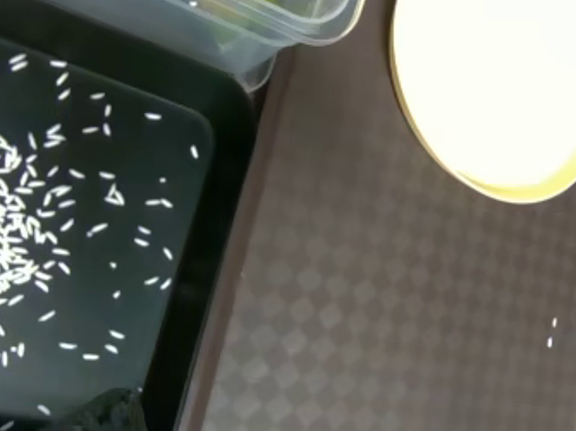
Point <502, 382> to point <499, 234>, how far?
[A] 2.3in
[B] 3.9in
[B]

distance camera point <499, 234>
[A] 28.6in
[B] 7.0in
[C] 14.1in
[C]

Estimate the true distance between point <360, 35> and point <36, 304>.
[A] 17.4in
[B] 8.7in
[B]

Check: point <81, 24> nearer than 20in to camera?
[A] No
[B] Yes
[B]

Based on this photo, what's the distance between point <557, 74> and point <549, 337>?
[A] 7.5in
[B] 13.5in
[A]

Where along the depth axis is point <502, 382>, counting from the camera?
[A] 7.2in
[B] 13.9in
[B]

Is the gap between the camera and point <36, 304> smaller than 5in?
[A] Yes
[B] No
[B]

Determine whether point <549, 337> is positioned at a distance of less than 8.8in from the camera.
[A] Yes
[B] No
[B]

